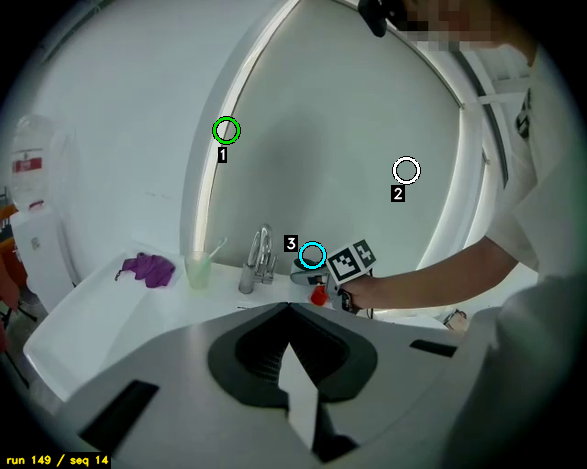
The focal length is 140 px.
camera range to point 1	439 millimeters
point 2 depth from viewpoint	599 millimeters
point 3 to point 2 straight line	713 millimeters
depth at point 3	684 millimeters
